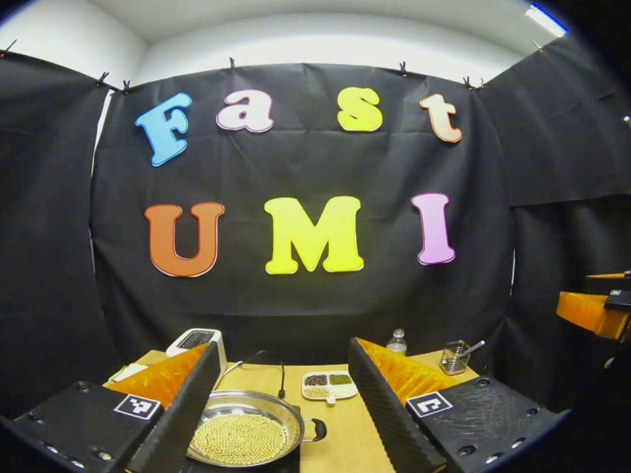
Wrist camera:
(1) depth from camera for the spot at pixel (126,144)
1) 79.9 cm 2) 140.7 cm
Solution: 1)
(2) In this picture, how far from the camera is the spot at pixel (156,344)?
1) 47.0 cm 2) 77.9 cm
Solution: 2)
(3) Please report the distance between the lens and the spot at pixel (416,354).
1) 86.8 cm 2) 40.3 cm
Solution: 1)
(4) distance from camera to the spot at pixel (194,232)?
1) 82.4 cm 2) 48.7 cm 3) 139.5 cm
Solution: 1)
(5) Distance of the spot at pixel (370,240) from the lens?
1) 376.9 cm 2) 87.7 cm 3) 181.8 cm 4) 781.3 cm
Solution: 2)
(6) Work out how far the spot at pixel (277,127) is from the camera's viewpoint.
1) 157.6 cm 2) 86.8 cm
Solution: 2)
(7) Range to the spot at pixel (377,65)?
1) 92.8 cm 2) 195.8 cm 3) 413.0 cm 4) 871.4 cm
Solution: 1)
